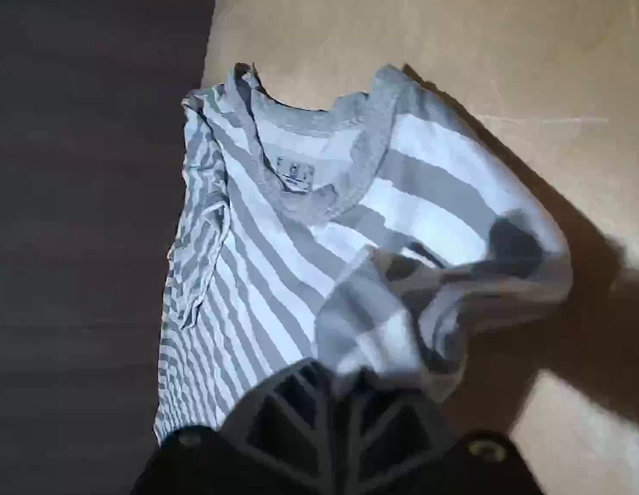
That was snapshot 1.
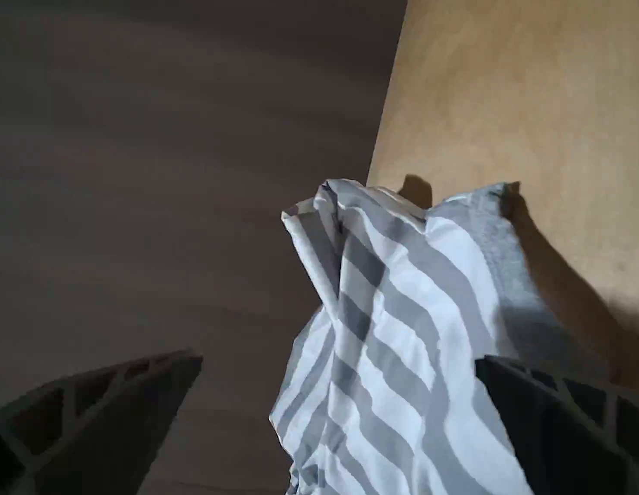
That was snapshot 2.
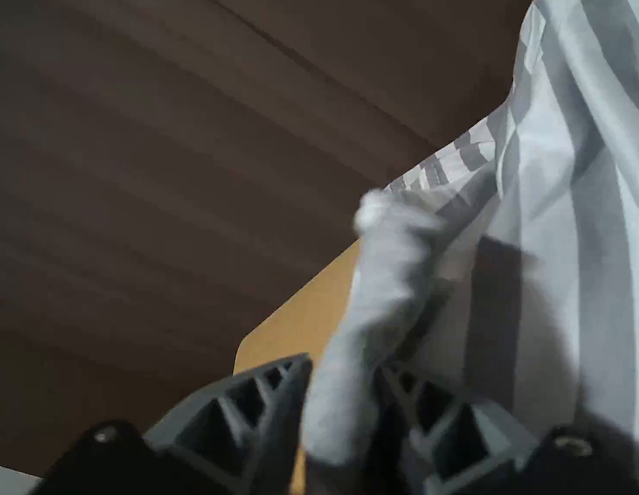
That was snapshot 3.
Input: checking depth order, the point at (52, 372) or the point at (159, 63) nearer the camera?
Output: point at (159, 63)
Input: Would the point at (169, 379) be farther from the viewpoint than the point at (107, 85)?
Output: Yes
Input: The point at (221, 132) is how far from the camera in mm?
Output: 905
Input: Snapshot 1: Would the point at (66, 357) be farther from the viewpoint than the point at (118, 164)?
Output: Yes
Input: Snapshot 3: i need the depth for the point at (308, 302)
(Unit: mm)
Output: 393
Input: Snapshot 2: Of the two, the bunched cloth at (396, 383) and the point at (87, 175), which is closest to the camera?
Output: bunched cloth at (396, 383)
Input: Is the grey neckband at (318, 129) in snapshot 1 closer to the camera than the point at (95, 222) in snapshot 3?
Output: Yes
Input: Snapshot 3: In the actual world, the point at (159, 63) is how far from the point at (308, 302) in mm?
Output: 641
